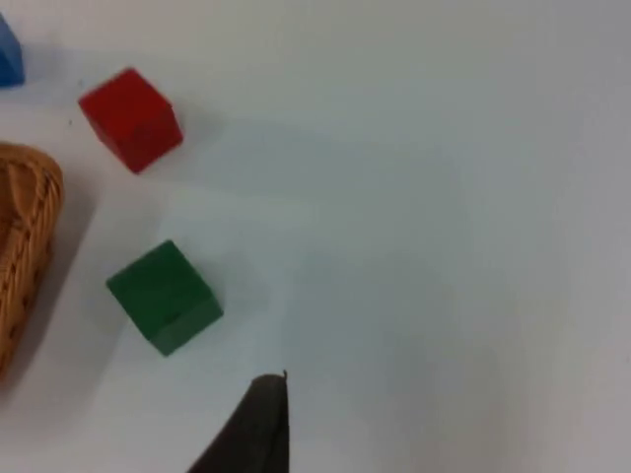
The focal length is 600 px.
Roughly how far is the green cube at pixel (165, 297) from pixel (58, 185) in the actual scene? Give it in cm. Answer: 10.2
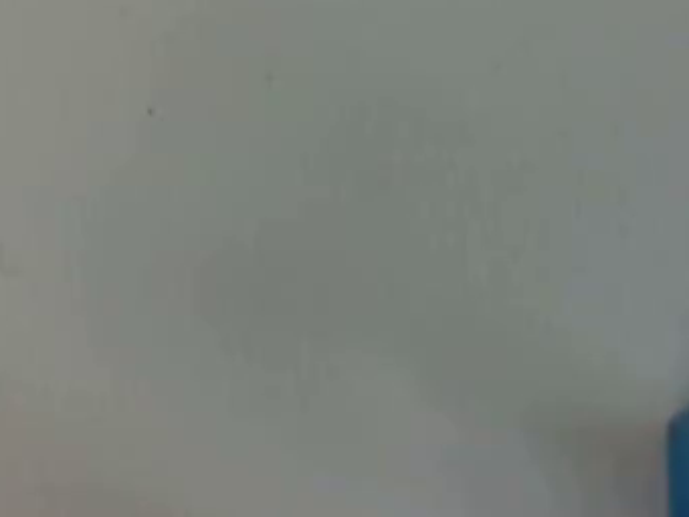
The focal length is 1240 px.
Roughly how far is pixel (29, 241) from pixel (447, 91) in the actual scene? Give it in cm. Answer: 7.3
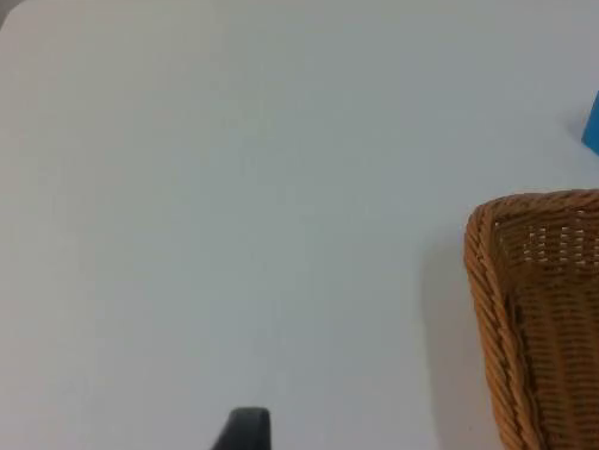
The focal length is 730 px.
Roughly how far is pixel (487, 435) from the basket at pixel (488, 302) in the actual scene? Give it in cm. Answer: 7.7
